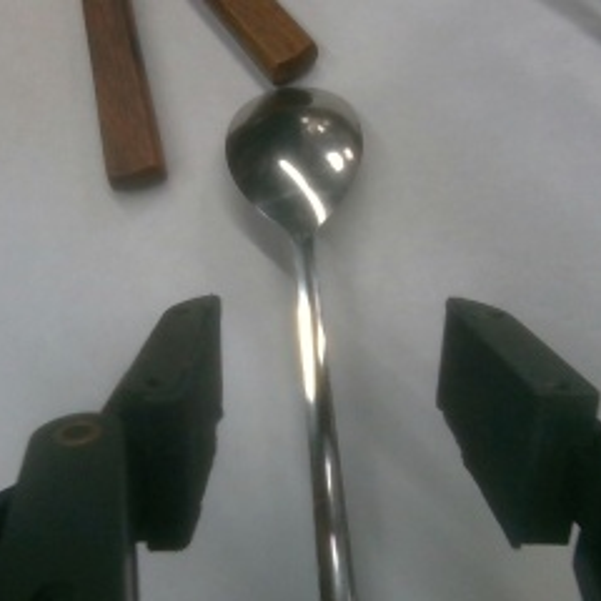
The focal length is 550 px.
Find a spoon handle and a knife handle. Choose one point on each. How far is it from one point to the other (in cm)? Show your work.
Spoon handle: pixel (324, 462), depth ≈ 13.7 cm
Knife handle: pixel (133, 154), depth ≈ 14.8 cm
Offset in the image plane ≈ 9.5 cm
Depth offset = 14.8 - 13.7 = 1.1 cm
Distance = √(offset in the image plane² + depth offset²) = √(9.5² + 1.1²) = 9.6 cm
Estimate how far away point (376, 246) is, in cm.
14.9
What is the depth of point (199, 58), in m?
0.165
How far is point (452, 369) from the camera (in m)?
0.092
